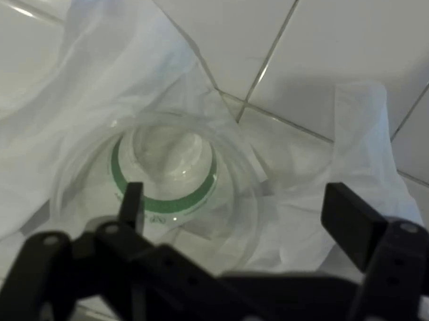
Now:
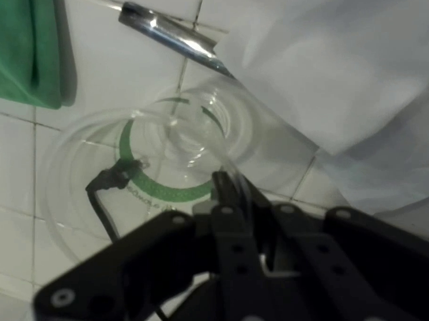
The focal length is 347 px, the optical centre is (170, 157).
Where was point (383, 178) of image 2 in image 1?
hidden
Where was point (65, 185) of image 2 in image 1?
out of view
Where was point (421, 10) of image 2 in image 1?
[70, 134]
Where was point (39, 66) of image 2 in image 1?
out of view
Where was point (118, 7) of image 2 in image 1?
out of view
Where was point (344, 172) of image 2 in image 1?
hidden
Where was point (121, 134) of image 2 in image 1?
out of view
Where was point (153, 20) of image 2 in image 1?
out of view
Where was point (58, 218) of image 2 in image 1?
out of view
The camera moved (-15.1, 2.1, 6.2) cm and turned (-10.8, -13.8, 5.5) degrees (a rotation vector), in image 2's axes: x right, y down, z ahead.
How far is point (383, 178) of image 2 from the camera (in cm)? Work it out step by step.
Same point in image 1: hidden, so can't triangulate
Estimated depth ≈ 23.2 cm
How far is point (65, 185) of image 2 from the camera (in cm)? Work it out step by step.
Same point in image 1: out of view, so can't triangulate
Estimated depth ≈ 32.2 cm
